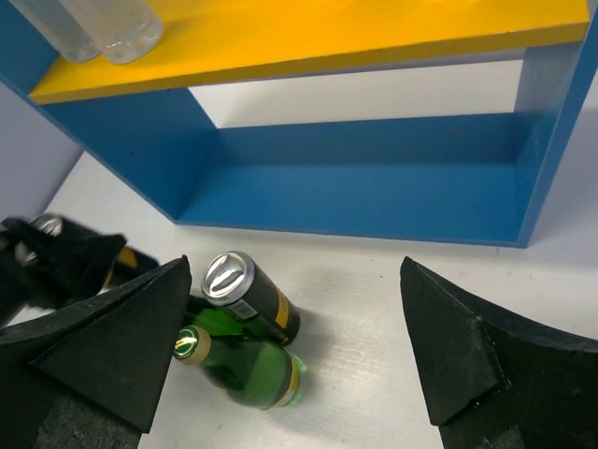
From where this photo was taken, how far away is the spot at pixel (534,130)? No need to be exact. Reply in plain English.
=> Roughly 0.34 m from the viewpoint.
Work out how far the spot at pixel (78,297) is from the camera's viewpoint. No need to be exact. Reply in plain English.
=> Looks like 0.33 m.
Taking the spot at pixel (35,267) as the reference, how far behind it is the spot at pixel (364,286) in depth? No need to be exact. Reply in plain English.
=> The spot at pixel (364,286) is 0.14 m farther back.
Depth reading at the spot at pixel (21,204)? No need to be exact. Reply in plain English.
=> 0.73 m from the camera.
Depth estimate for the spot at pixel (327,102), please. No need to be exact. Reply in plain English.
=> That's 0.64 m.
camera to the spot at pixel (223,332) distance pls
No need to be exact. Reply in plain English.
=> The camera is 0.35 m from the spot at pixel (223,332).
How far is the spot at pixel (78,297) to the spot at pixel (21,204)? No need to be exact. Reply in plain English.
=> Somewhere around 0.54 m.
